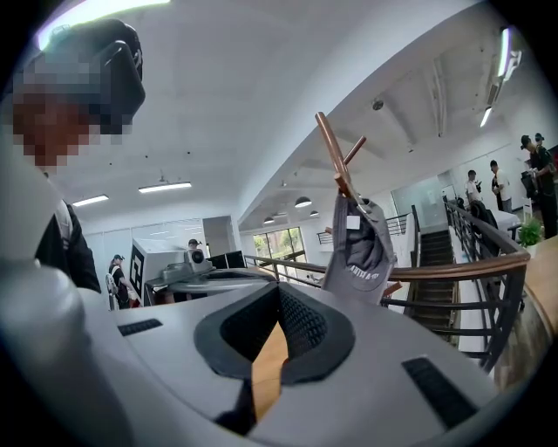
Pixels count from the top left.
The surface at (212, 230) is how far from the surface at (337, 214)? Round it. around 4.1 meters
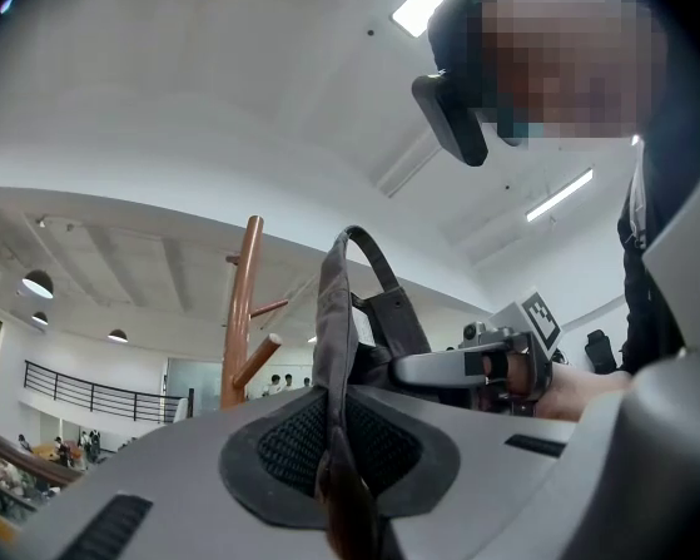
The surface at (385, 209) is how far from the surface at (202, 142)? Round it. around 1.8 meters
